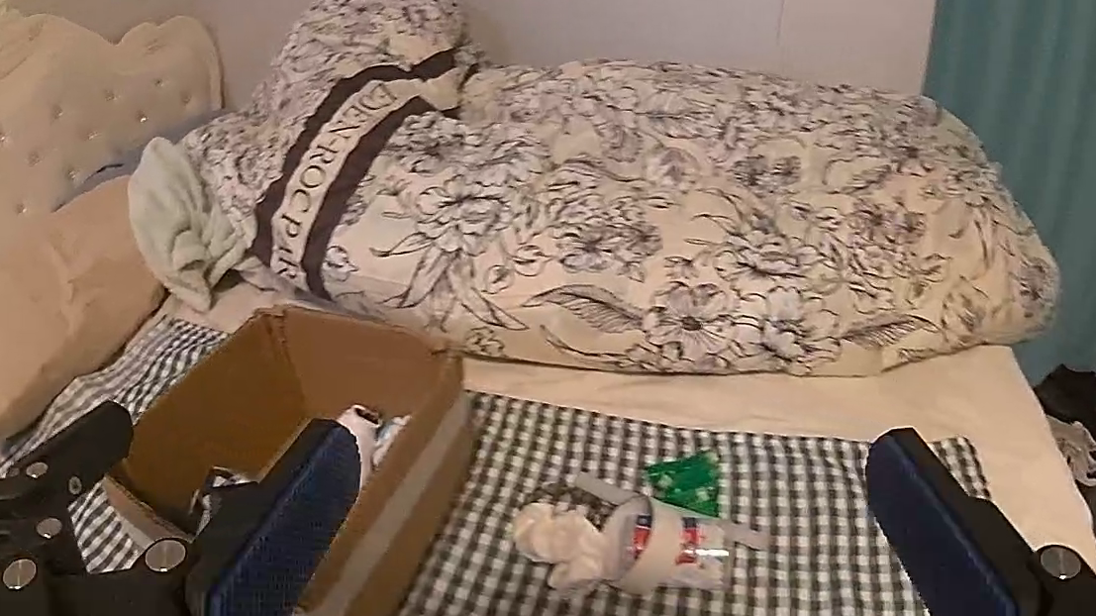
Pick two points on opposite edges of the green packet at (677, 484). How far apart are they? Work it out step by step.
Real size ≈ 6.3 cm
Opposite edges: (649, 484), (718, 484)
Size in pixels = 718 - 649 = 69 px
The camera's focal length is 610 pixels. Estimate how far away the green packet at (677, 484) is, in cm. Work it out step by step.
Distance = focal length * real size / size in pixels = 610 * 6.3 / 69 = 55.7 cm
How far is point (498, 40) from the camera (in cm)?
136.2
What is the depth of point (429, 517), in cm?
44.0
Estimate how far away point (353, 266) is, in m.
0.688
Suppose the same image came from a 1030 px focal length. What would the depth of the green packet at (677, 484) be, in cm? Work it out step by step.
Distance = focal length * real size / size in pixels = 1030 * 6.3 / 69 = 94.0 cm
